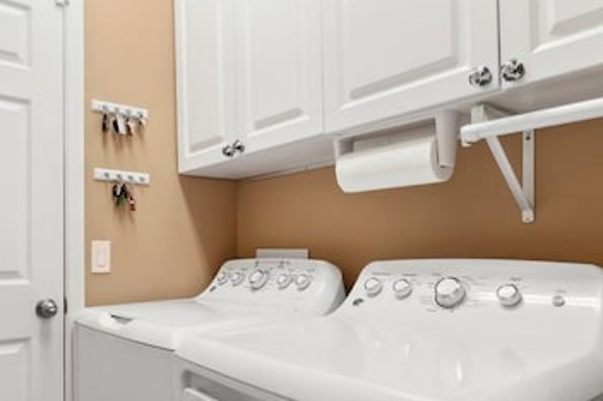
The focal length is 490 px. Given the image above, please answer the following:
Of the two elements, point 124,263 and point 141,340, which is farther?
point 124,263

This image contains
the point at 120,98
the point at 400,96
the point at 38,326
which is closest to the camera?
the point at 400,96

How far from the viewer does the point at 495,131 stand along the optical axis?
1131 millimetres

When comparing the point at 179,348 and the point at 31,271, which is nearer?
the point at 179,348

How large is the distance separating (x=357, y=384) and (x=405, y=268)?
2.54ft

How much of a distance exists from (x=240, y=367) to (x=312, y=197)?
3.80 ft

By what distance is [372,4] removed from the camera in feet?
4.49

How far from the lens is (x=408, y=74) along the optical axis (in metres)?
1.30

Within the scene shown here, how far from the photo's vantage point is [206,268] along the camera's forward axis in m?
2.12

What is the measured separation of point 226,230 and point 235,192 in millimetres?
186

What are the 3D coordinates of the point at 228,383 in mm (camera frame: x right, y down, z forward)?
(-140, 349, 889)

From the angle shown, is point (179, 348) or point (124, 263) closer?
point (179, 348)

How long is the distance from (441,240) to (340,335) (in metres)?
0.59

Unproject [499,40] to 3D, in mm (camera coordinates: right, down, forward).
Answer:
(407, -330, 1160)

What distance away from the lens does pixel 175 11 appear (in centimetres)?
209

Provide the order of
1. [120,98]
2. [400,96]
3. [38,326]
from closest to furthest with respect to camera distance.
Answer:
[400,96] → [38,326] → [120,98]

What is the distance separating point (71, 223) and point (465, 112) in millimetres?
1315

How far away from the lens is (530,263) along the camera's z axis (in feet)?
4.02

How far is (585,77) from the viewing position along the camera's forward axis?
1.11m

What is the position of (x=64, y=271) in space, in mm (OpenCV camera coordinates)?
(-857, 255, 1647)

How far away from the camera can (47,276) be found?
1.60m

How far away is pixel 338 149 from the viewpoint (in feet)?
5.07

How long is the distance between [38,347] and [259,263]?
2.85 ft
